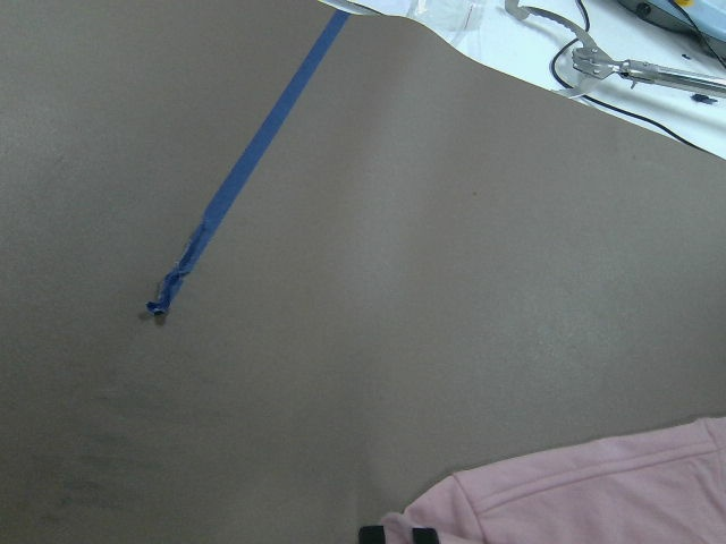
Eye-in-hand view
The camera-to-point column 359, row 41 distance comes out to 34.9 centimetres.
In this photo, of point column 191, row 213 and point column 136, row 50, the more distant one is point column 136, row 50.
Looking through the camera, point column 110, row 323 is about 22.2 centimetres away.
